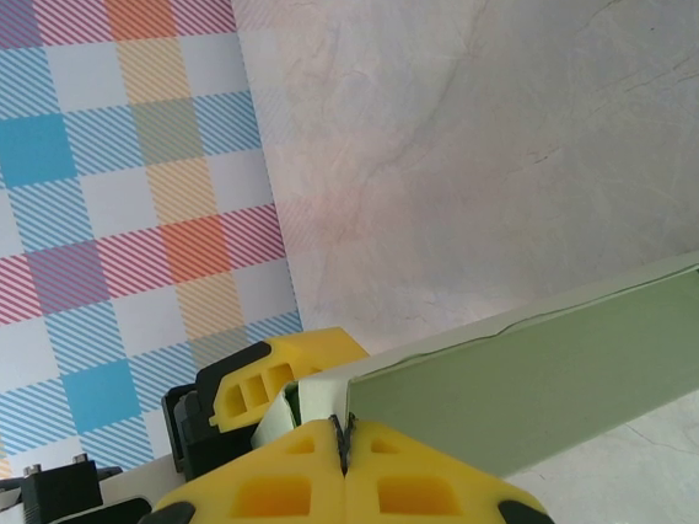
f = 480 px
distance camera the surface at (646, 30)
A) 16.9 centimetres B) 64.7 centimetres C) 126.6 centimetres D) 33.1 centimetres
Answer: A
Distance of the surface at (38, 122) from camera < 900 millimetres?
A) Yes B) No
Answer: A
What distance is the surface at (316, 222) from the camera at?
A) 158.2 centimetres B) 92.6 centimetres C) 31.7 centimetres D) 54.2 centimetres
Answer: D
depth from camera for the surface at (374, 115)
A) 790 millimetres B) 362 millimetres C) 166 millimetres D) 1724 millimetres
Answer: B
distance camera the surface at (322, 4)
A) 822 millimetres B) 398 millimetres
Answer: B
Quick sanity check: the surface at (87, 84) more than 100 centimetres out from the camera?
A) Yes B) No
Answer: B
